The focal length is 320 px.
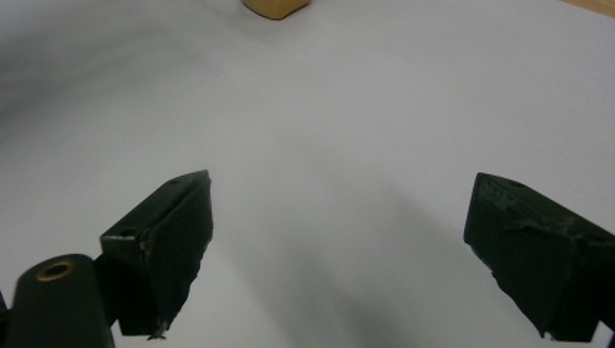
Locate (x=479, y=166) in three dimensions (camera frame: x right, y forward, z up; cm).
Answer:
(11.8, 21.4, 0.5)

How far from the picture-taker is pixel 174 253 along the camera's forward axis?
72mm

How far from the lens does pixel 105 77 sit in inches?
11.54

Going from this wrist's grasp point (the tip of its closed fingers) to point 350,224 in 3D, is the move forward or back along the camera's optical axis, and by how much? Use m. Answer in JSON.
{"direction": "forward", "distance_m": 0.086}

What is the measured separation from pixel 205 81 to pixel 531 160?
26.3cm

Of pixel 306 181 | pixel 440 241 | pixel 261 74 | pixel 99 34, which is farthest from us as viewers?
pixel 99 34

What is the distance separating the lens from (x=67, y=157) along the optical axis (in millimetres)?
245

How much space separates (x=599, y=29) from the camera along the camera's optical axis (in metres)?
0.280

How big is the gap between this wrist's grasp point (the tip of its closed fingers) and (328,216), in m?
0.093

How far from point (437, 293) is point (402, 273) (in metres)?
0.021

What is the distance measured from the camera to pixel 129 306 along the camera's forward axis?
66mm

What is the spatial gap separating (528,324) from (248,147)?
0.201 metres

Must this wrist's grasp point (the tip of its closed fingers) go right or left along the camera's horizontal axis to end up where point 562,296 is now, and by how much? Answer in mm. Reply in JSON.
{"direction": "right", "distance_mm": 43}

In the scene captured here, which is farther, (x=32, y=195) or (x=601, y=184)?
(x=32, y=195)

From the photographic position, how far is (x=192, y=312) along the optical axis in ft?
0.582

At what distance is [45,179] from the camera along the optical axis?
236 millimetres

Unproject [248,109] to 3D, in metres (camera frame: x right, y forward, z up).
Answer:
(-0.048, 0.258, 0.053)

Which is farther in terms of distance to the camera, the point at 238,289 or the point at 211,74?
the point at 211,74

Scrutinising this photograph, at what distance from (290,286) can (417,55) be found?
0.223 meters

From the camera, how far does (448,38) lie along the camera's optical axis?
0.949ft

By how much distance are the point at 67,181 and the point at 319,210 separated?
189 mm

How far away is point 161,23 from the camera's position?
334 mm

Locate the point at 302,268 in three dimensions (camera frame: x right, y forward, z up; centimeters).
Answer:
(-0.3, 18.6, -5.6)

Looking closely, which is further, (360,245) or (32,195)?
(32,195)

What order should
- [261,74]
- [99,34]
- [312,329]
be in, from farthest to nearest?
[99,34] > [261,74] > [312,329]

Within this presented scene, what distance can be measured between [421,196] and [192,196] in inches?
6.42

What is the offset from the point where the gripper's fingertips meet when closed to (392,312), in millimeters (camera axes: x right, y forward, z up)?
(37, 58, -69)
